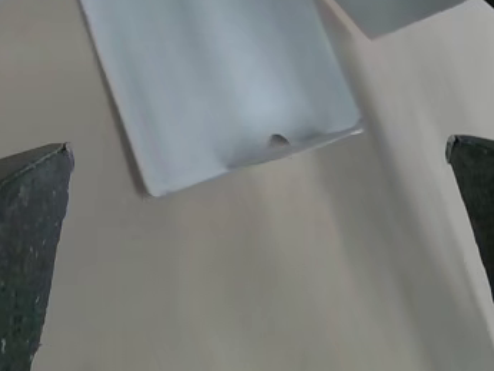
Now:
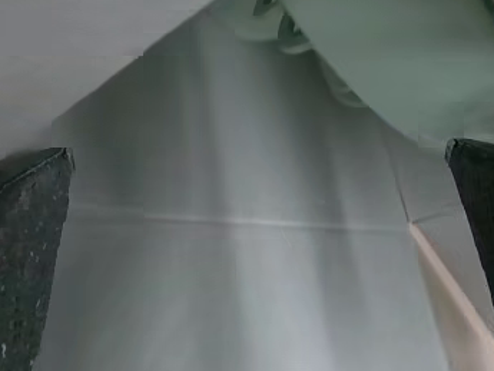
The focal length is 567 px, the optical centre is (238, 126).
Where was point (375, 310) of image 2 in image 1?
[281, 20]
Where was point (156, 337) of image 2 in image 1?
[156, 17]
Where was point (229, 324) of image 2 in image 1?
[193, 16]
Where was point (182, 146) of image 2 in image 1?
out of view
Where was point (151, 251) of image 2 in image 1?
out of view
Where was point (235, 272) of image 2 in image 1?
out of view
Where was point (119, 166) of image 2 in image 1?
out of view
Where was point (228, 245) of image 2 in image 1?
out of view
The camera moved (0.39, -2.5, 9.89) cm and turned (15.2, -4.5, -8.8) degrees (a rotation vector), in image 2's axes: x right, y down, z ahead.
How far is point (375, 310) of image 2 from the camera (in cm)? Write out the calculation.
In image 1: (281, 20)
Lens distortion: small
With the camera's turn undone = (281, 20) rotated by (-15.2, 4.5, 8.8) degrees = (330, 182)
Parallax in y = 182 - 310 = -128 px
Pixels from centre = 182 - 126 = 56 px
Depth = (focal length * move down - pixels from centre * move ahead) / parallax = (567 * (-2.5) - 56 * 9.89) / (-128) = (-1417.5 - 553.84) / (-128) = -1971.34 / (-128) = 15.4 cm
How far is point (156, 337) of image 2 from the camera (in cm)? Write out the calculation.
In image 1: (156, 17)
Lens distortion: small
With the camera's turn undone = (156, 17) rotated by (-15.2, 4.5, 8.8) degrees = (208, 161)
Parallax in y = 161 - 337 = -176 px
Pixels from centre = 161 - 126 = 35 px
Depth = (focal length * move down - pixels from centre * move ahead) / parallax = (567 * (-2.5) - 35 * 9.89) / (-176) = (-1417.5 - 346.15) / (-176) = -1763.65 / (-176) = 10.0 cm
